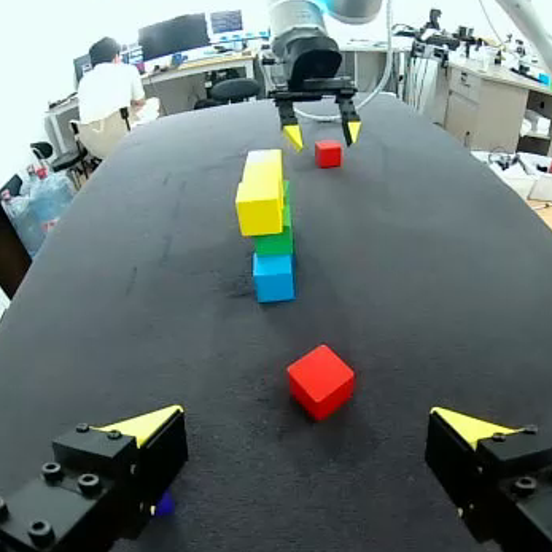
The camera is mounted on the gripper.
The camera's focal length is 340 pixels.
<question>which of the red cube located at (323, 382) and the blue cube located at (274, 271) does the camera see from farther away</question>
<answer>The blue cube.</answer>
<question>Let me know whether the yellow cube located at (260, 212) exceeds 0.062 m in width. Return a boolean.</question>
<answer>False</answer>
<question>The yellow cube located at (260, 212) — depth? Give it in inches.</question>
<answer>About 9 in.</answer>
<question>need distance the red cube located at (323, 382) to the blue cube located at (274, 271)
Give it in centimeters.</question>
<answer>About 10 cm.</answer>
